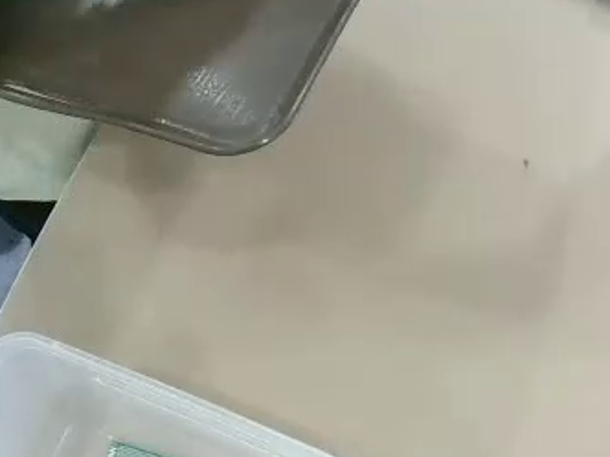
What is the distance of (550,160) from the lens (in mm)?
633

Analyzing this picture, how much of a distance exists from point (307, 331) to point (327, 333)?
17 mm

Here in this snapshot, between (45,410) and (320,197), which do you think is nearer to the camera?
(45,410)

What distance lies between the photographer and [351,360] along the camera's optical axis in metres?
0.547

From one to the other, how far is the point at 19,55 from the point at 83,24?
48 mm

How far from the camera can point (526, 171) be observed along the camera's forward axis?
627mm

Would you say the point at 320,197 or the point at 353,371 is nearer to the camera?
the point at 353,371

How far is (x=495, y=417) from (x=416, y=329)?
0.102 meters

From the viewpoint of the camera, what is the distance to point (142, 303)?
568 mm

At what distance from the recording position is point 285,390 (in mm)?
535

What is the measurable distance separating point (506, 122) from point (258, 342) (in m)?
0.335

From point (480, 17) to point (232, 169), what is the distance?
337mm

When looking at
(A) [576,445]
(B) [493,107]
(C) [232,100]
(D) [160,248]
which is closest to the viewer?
(C) [232,100]

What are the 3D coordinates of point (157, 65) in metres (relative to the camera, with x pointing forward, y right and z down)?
(0.395, -0.090, -0.102)

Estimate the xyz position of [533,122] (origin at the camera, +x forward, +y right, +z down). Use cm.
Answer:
(65.3, 23.5, -11.4)

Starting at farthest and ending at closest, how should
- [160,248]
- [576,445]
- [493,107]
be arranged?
1. [493,107]
2. [160,248]
3. [576,445]

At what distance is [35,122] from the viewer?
0.634 metres

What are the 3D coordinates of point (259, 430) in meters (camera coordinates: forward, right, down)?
(0.432, -0.031, 0.136)

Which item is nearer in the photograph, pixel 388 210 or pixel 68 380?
pixel 68 380

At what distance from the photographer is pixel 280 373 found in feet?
1.777

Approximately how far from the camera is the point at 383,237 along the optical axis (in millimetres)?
595

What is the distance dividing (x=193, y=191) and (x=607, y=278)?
398 millimetres

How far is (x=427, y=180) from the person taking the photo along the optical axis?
0.621 m
